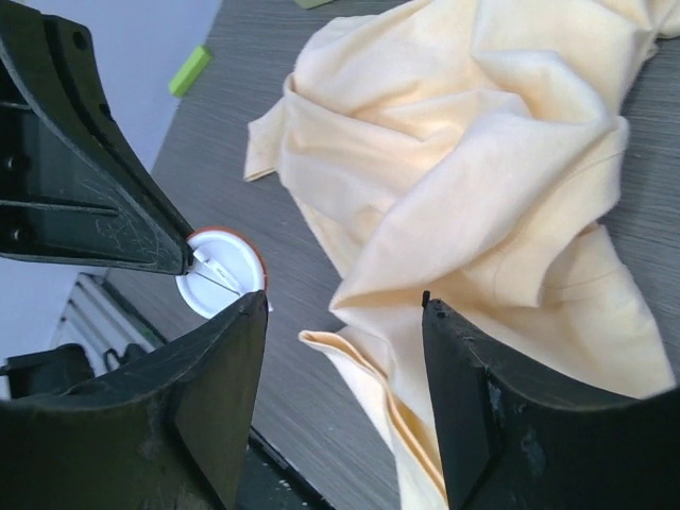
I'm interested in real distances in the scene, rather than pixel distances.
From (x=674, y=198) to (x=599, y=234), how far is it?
5.1 centimetres

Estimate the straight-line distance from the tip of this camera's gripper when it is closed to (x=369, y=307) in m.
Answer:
0.092

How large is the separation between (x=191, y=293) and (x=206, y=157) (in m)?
0.396

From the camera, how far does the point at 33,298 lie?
0.661m

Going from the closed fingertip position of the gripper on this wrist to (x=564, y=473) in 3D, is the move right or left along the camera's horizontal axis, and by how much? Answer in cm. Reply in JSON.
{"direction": "right", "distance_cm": 2.7}

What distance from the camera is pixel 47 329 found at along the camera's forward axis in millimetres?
689

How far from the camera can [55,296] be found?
26.99 inches

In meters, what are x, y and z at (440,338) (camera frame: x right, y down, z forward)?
(0.025, 0.021, 0.115)

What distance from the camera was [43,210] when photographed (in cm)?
20.0

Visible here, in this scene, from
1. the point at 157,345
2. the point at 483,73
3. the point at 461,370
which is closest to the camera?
the point at 461,370

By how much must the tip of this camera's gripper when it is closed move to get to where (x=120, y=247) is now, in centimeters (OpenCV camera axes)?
(-9.5, -2.1, 5.1)

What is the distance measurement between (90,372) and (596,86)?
46.7 centimetres

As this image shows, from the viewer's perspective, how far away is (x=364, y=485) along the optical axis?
1.096 ft

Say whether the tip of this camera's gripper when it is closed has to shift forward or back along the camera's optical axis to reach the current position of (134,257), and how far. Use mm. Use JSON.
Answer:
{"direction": "forward", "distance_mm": 51}

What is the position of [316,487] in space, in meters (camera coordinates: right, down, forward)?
(-0.019, 0.183, 0.361)

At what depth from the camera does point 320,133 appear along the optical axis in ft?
1.214

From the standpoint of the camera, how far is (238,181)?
51.4 centimetres

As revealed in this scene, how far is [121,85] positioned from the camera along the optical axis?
627 millimetres

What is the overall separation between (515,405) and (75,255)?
192mm

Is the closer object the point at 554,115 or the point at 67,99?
the point at 67,99

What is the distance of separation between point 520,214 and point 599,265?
6.6cm

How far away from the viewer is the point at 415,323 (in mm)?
224

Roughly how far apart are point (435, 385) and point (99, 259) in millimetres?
153

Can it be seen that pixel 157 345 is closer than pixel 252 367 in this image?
No

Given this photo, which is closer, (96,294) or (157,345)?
(157,345)

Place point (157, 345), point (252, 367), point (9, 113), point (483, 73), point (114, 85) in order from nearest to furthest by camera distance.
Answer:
point (252, 367)
point (9, 113)
point (483, 73)
point (157, 345)
point (114, 85)

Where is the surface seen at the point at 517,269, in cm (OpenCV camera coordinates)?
(9.2, 0.7, 23.4)
